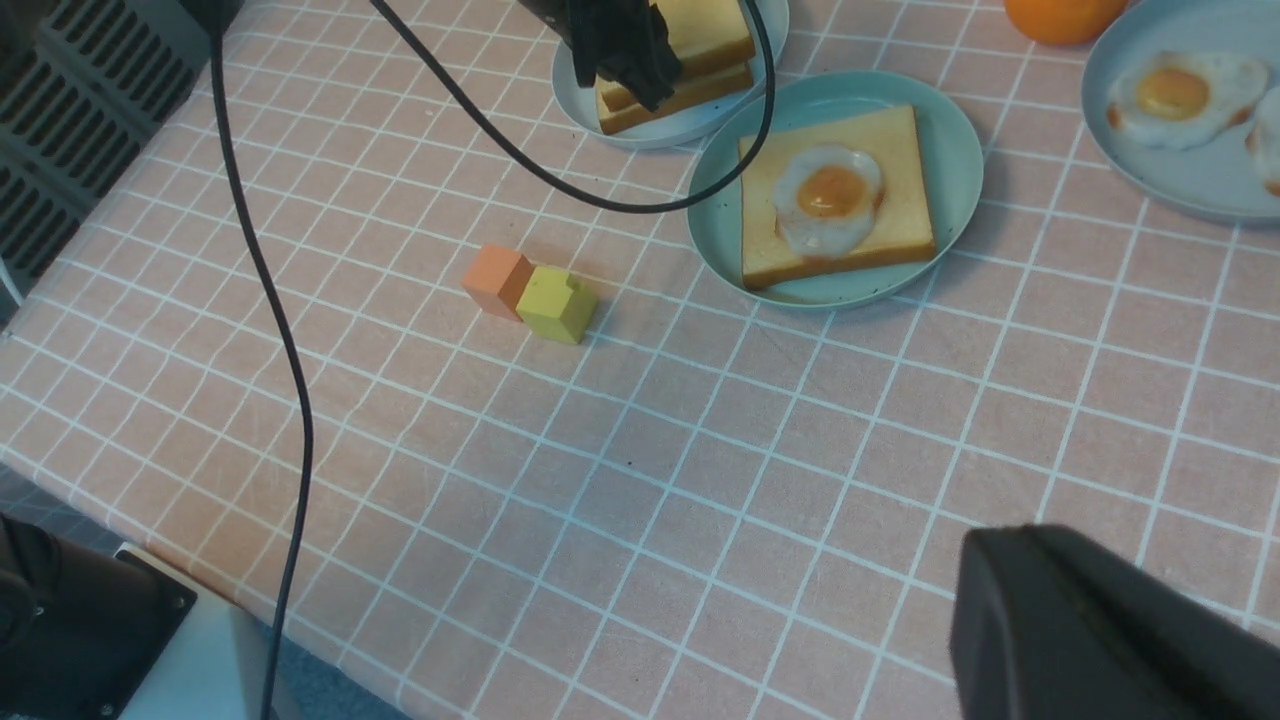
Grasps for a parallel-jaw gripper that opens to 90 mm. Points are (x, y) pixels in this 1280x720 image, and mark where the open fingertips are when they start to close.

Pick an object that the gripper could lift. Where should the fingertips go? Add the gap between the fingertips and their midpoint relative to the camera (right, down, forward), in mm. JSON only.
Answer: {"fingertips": [[533, 357], [610, 282]], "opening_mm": 73, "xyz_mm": [-59, -39, 614]}

